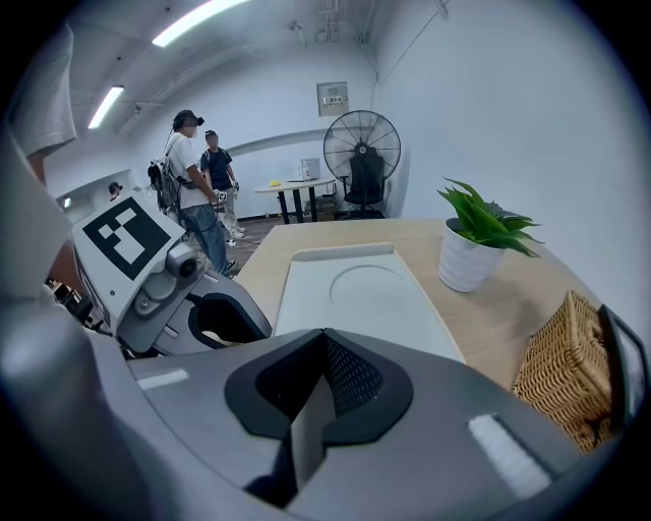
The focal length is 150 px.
Report the depth difference of the fan @ (361,153) with respect to the lid @ (356,296). A rough figure will do.

1.38 m

Measure the lid @ (356,296) to the fan @ (361,153), straight line. A rough figure will do.

1.86 m

Estimate the distance from the camera to the point at (310,275). A rough figure will do.

0.17 m

Please compute the straight-line distance between the point at (310,275) and the point at (308,293). A rough figure will do.

0.03 m

